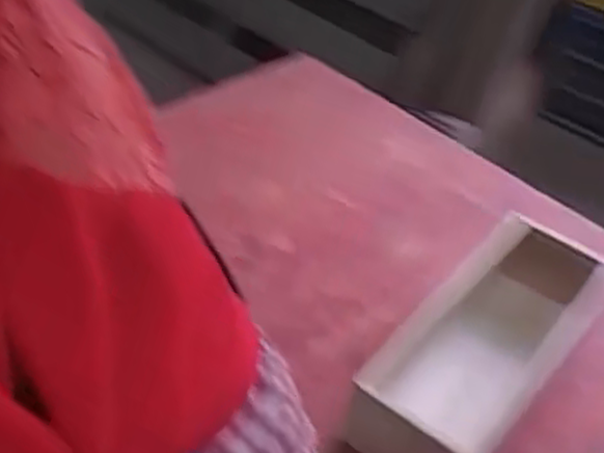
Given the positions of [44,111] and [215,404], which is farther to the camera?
[215,404]

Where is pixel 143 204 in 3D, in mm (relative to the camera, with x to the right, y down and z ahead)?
(-50, -7, 250)

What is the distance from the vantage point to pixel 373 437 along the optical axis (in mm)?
772

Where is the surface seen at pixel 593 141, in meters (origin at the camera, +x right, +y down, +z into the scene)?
(0.770, -0.222, 2.169)

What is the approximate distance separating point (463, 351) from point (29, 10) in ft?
2.364

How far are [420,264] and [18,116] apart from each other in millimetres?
868

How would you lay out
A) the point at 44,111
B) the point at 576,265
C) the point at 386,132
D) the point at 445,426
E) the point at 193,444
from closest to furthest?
1. the point at 44,111
2. the point at 193,444
3. the point at 445,426
4. the point at 576,265
5. the point at 386,132

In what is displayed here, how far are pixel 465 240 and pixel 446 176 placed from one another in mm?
146

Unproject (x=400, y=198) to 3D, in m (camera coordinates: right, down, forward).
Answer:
(0.138, -0.038, 1.137)

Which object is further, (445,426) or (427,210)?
(427,210)

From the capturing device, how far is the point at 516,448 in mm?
805

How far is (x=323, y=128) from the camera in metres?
1.273

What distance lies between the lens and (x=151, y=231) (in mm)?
257

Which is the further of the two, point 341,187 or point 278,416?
point 341,187

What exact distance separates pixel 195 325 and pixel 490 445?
0.590m

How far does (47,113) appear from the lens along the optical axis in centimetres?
20.8

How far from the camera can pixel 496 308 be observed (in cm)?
96.2

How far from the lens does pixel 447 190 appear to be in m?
1.160

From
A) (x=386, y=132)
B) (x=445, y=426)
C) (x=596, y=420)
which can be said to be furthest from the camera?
(x=386, y=132)

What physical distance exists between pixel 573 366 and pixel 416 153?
0.456 m

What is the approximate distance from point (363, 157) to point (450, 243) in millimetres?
220

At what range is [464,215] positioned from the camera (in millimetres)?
1125

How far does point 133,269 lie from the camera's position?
256mm
